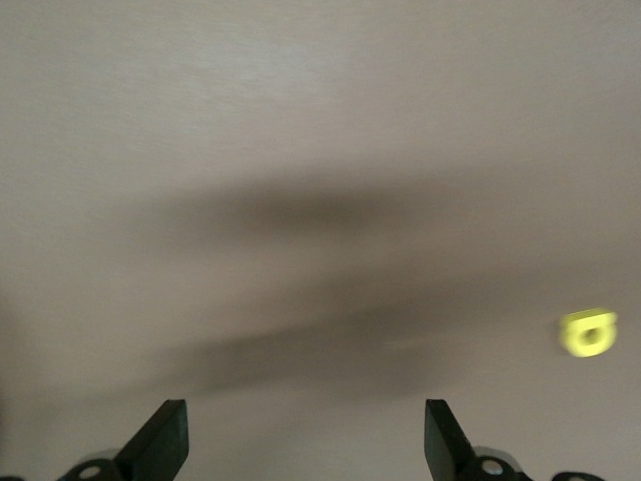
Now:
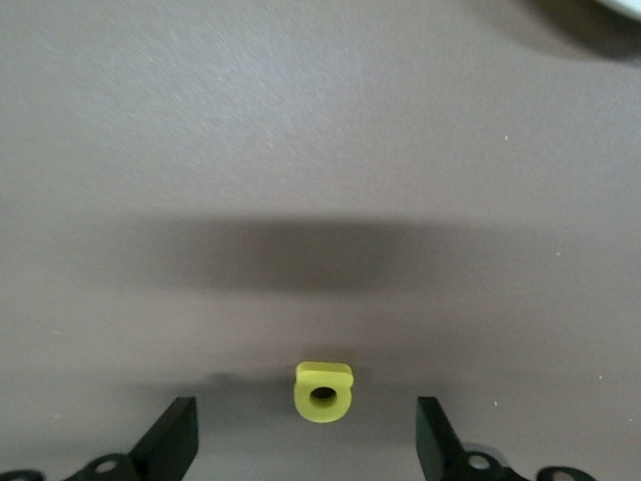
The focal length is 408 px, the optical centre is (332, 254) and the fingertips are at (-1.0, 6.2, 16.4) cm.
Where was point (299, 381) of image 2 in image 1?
[570, 328]
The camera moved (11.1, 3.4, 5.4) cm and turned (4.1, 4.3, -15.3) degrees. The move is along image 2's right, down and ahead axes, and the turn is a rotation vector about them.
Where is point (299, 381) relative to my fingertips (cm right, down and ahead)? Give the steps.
Same point in image 1: (570, 328)
Lens distortion: small
With the camera's turn undone = (570, 328) rotated by (-4.1, -4.3, 15.3) degrees = (504, 410)
Disparity in x = 504 - 299 = 205 px
Pixels from centre = 504 - 332 = 172 px
Depth = (focal length × move right - pixels from centre × move ahead) / disparity = (408 × 11.1 - 172 × 5.4) / 205 = (4528.8 - 928.8) / 205 = 3600 / 205 = 17.6 cm
Right of the camera = (x - centre x) × depth / focal length = (299 - 332) × 17.6 / 408 = -1.4 cm
Down from the camera = (y - centre y) × depth / focal length = (381 - 254) × 17.6 / 408 = 5.5 cm
Offset = (right, down, depth) - fingertips = (-1.4, 5.5, 17.6) - (-1.0, 6.2, 16.4) = (-0.4, -0.7, 1.2) cm
Between the fingers? maybe
